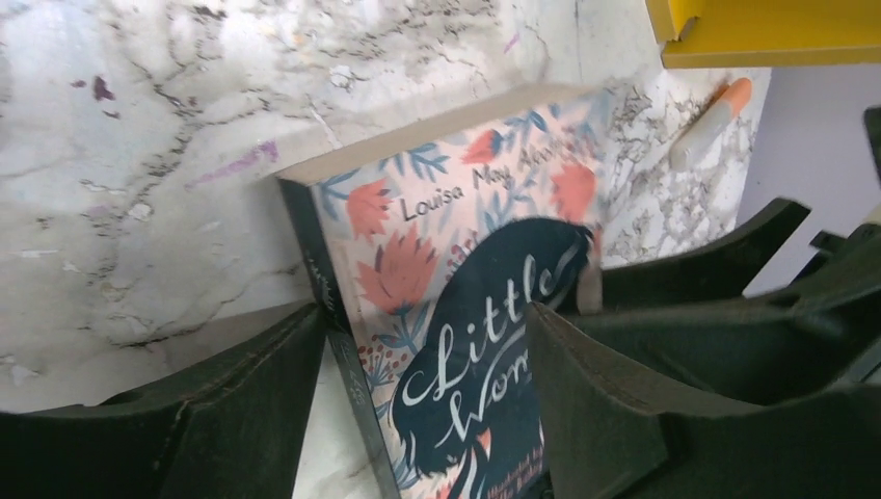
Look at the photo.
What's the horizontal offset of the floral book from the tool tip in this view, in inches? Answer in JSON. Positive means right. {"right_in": 0.3}
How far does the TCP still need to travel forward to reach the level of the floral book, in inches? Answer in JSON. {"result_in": 0.9}
